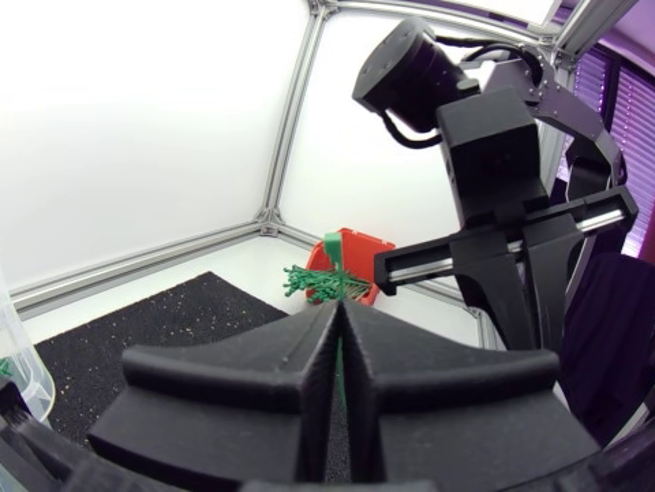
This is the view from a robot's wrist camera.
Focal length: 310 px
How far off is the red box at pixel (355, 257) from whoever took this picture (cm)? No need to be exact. Approximately 77 centimetres.
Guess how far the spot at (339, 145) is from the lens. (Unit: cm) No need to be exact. Approximately 86 centimetres.
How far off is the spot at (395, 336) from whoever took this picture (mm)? Approximately 64 millimetres.
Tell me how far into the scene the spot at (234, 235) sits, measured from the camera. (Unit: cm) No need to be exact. Approximately 81 centimetres.
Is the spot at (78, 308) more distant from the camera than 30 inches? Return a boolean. False
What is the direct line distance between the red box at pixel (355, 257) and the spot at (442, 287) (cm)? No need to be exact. Approximately 27 centimetres.
